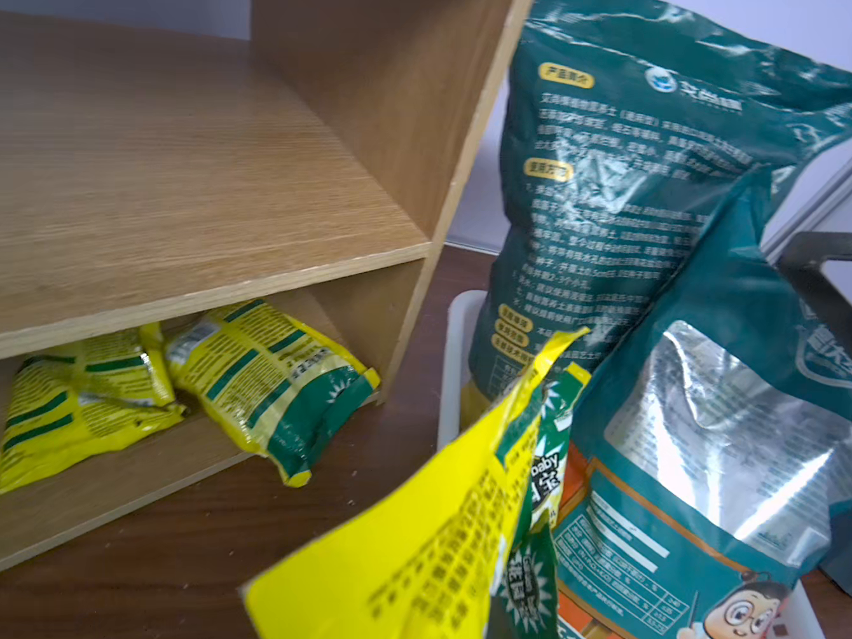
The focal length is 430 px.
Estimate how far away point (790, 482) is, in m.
0.234
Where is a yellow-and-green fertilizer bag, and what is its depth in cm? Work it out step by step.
Pixel: (277, 382)
Edge pixels: (193, 324), (335, 431)
Span in pixels = sqrt((335 - 193)**2 + (431 - 324)**2) = 178 px
True span ~ 12.7 cm
Depth = focal length * true span / span in pixels = 430 * 12.7 / 178 = 30.7 cm
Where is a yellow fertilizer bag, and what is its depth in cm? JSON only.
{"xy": [65, 425], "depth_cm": 25.6}
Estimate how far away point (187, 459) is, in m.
0.288
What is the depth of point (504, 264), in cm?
28.9
